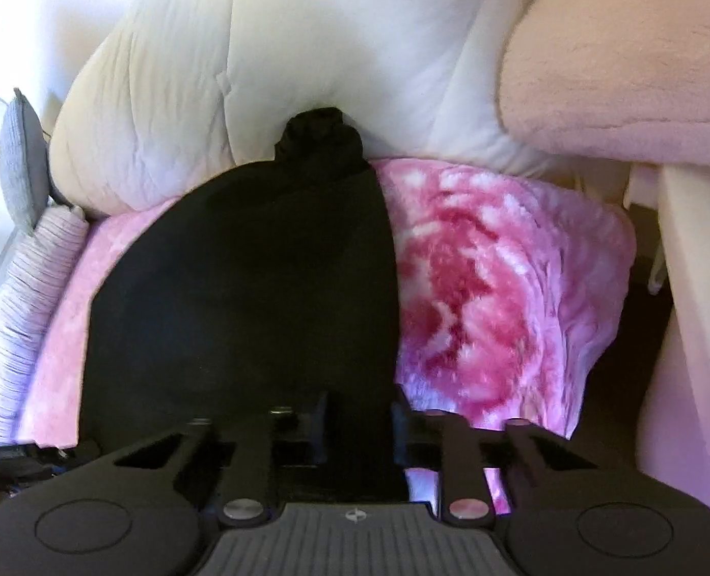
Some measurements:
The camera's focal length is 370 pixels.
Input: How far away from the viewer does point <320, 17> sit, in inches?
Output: 8 inches
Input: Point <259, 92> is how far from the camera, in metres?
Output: 0.27 metres
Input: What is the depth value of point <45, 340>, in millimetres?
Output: 684 millimetres
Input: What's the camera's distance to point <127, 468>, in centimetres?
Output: 6 centimetres
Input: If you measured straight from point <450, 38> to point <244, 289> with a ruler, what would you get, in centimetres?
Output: 21 centimetres
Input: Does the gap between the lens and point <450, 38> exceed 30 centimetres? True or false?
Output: False
